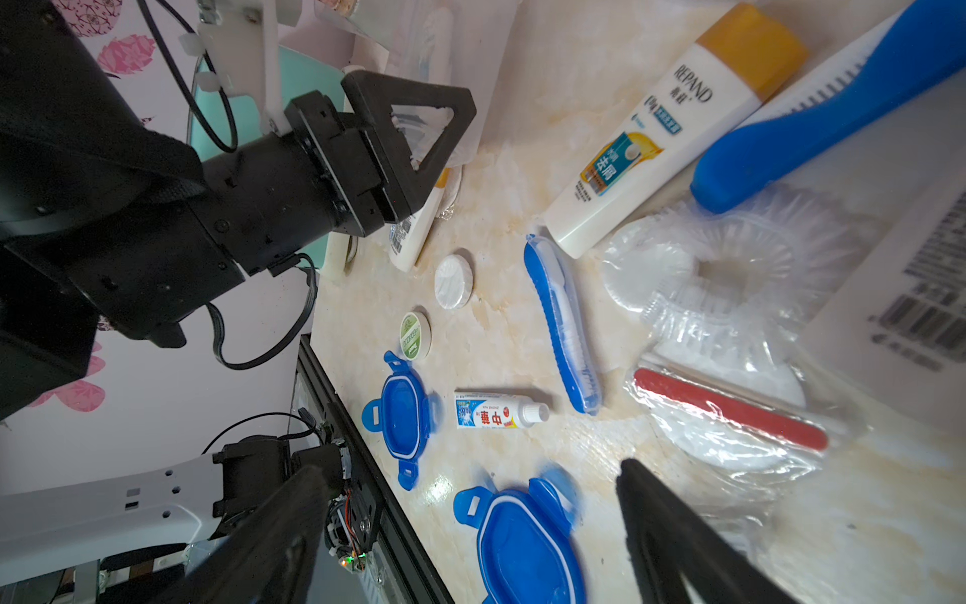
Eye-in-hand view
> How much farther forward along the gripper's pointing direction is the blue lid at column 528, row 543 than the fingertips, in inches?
Approx. 2.8 in.
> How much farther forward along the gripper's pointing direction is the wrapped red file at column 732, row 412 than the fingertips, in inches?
Approx. 1.7 in.
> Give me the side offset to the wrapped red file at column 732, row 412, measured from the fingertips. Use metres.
0.108 m to the right.
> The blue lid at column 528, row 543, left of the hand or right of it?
Right.
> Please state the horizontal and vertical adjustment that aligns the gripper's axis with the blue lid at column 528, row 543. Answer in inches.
1.5 in to the right, then 6.1 in down.
